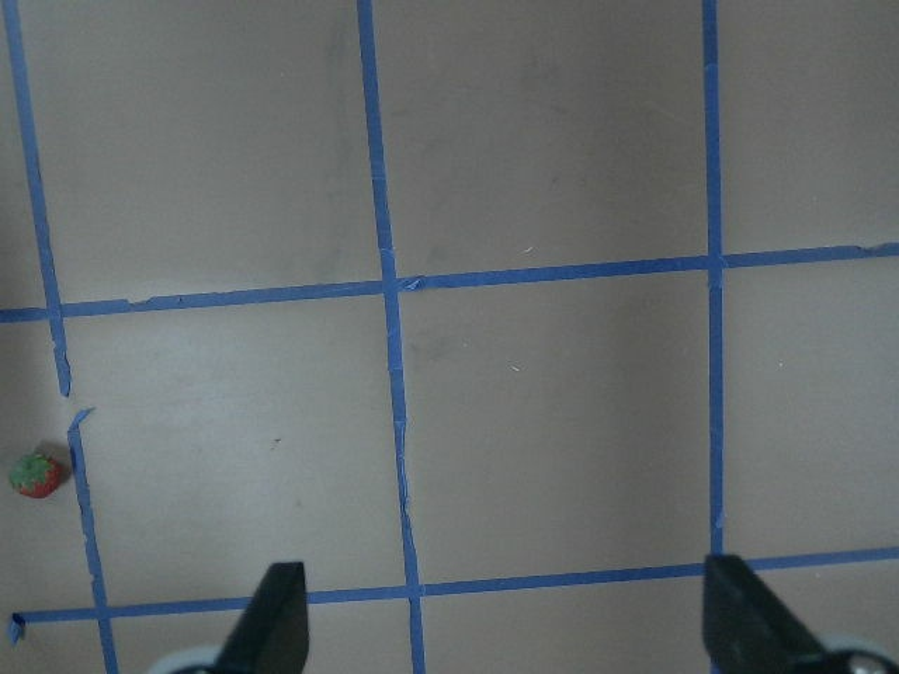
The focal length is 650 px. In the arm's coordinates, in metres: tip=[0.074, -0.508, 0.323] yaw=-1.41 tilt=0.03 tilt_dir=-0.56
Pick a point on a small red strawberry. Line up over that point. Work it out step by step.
Small red strawberry: at (35, 476)
Spot straight below the gripper: (464, 381)
Gap right in the image ≈ -0.306 m
Gap up in the image ≈ -0.057 m
Image right, in the arm's axes = (cos(yaw), sin(yaw)) = (cos(-1.41), sin(-1.41)) = (0.160, -0.987)
Image up, in the arm's axes = (-sin(yaw), cos(yaw)) = (0.987, 0.160)
Move = gap right × image right + gap up × image up = -0.306 × (0.160, -0.987) + (-0.057) × (0.987, 0.160) = (-0.105, 0.293) m
New position = tip + move = (0.074, -0.508) + (-0.105, 0.293) = (-0.031, -0.215) m
Length of the move = √((-0.105)² + 0.293²) = 0.311 m
Lined up to begin with (within 0.02 m)? 0.311 ≥ 0.02, so no
